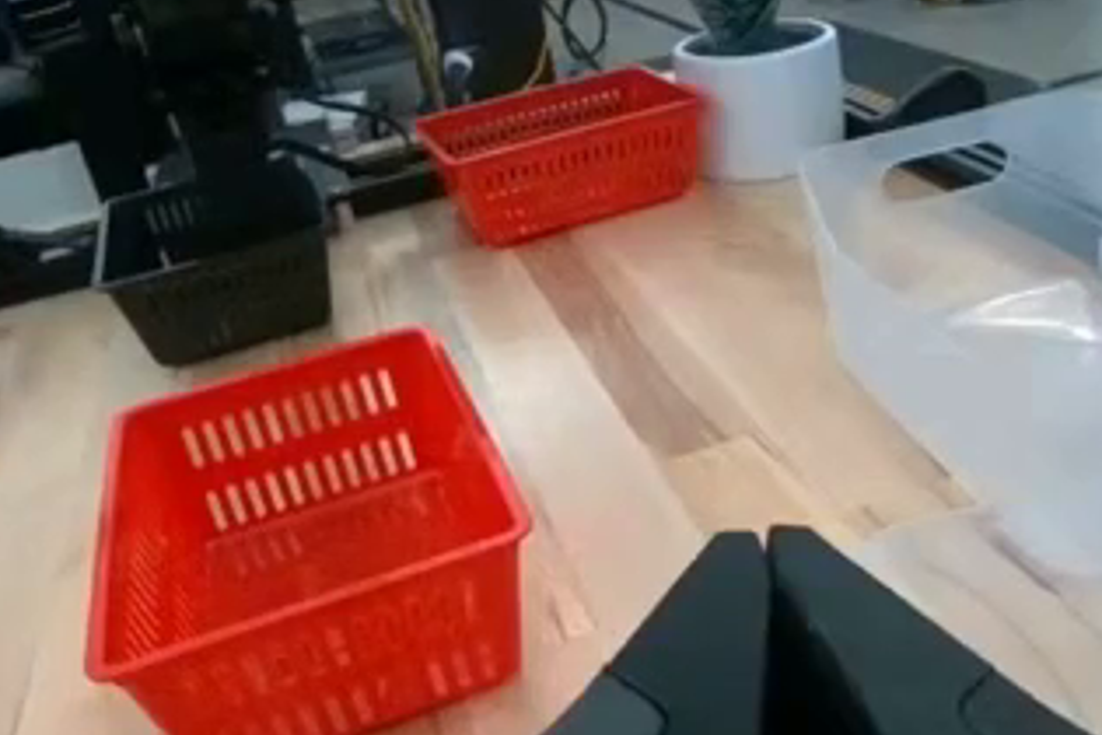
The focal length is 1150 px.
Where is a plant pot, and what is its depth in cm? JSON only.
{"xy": [774, 92], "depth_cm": 65.7}
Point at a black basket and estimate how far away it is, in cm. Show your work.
Location: (194, 271)
Endpoints: (95, 281), (326, 262)
Apparent size = √((326 - 95)² + (281 - 262)²) = 232 px
Physical size ≈ 11.0 cm
Depth = focal length · physical size / apparent size = 1150 · 11.0 / 232 = 54.5 cm
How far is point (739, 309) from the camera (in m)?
0.530
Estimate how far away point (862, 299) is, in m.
0.418
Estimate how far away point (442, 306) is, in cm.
58.7
